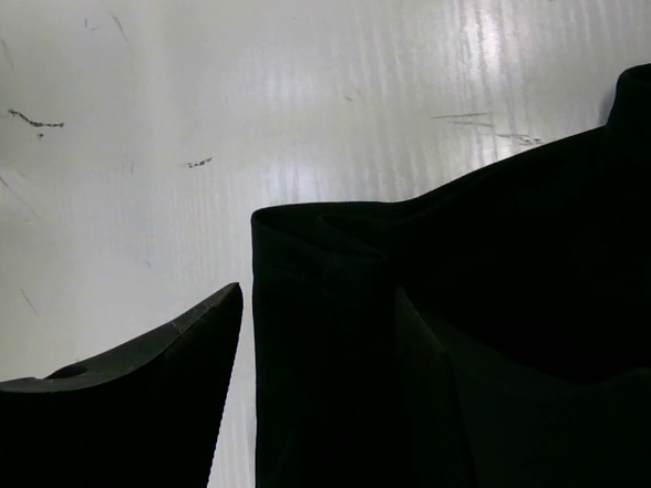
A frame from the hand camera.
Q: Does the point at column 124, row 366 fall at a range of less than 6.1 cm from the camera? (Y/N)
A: N
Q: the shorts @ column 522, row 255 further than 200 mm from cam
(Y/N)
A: N
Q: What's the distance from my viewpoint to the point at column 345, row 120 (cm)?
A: 15.5 cm
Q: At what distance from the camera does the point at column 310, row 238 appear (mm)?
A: 158 mm
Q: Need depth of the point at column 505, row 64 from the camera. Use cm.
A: 13.5 cm
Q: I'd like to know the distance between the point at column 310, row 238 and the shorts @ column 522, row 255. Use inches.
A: 2.8 in
